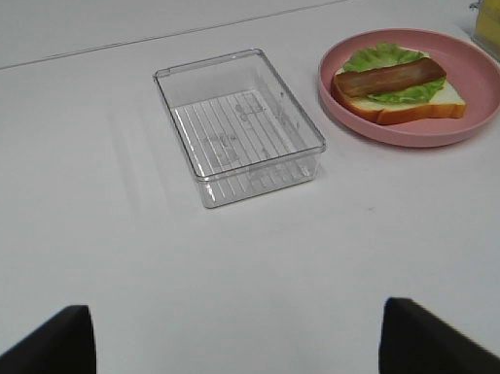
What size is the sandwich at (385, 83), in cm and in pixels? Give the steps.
Physical size: about 13.1 cm
Opposite edges: (330, 88), (446, 78)
Size in pixels = sqrt((446 - 330)^2 + (88 - 78)^2) = 116 px
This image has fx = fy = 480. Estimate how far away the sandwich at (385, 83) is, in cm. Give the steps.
Depth = focal length * physical size / size in pixels = 480 * 13.1 / 116 = 54.2 cm
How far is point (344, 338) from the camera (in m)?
0.38
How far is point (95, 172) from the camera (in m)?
0.52
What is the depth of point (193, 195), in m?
0.49
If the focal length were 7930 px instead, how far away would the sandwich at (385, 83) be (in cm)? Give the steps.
Depth = focal length * physical size / size in pixels = 7930 * 13.1 / 116 = 895.5 cm
